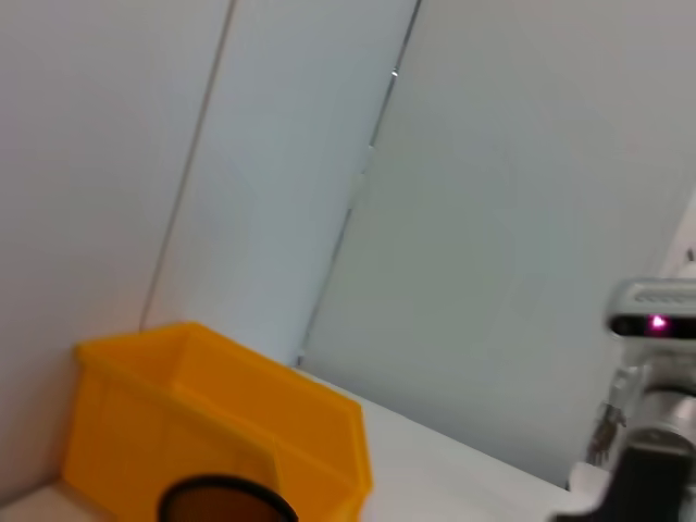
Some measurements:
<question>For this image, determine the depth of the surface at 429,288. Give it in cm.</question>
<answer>Roughly 87.0 cm</answer>
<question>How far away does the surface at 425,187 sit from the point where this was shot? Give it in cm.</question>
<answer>Roughly 85.7 cm</answer>
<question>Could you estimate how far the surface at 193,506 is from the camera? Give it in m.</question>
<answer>Roughly 0.404 m</answer>
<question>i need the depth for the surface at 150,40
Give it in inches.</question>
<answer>Roughly 17.3 in</answer>
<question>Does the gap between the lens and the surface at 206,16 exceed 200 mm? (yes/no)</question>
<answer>Yes</answer>
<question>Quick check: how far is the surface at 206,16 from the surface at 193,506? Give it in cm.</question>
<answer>Roughly 33.4 cm</answer>
